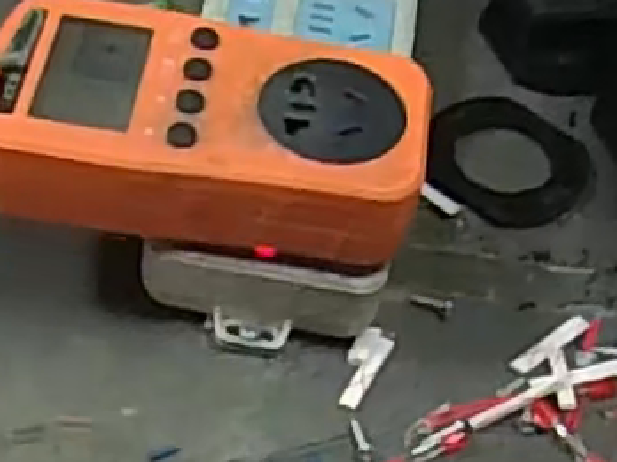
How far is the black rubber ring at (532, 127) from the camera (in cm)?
40.4
